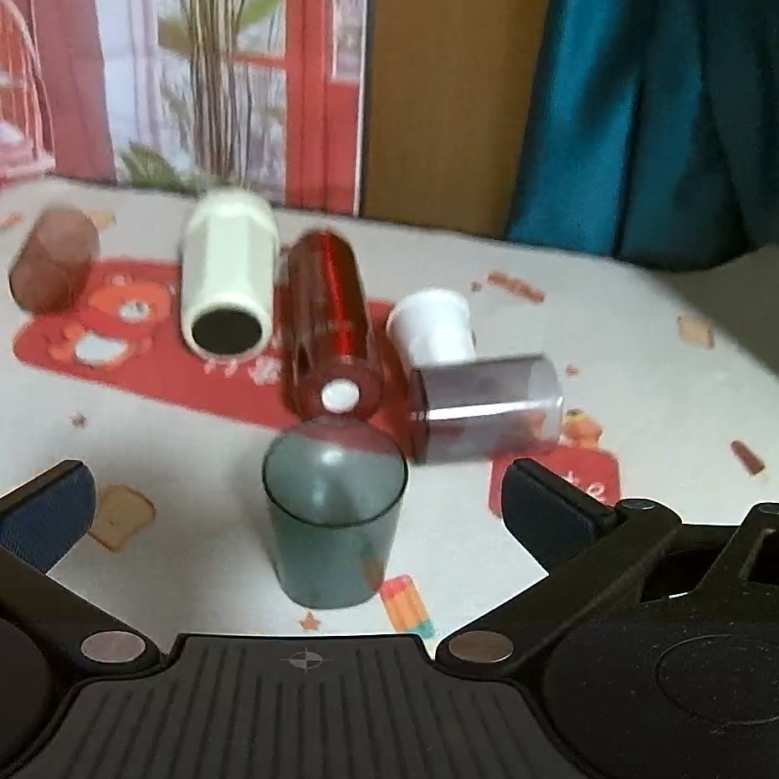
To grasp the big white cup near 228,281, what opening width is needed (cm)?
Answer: Approximately 7.8 cm.
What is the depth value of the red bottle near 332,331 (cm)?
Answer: Somewhere near 43.3 cm.
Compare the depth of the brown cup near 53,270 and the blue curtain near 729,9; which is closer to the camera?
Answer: The blue curtain is nearer the lens.
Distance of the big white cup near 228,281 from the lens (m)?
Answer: About 0.460 m.
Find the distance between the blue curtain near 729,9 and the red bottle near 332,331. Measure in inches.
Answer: Best guess: 16.4 in.
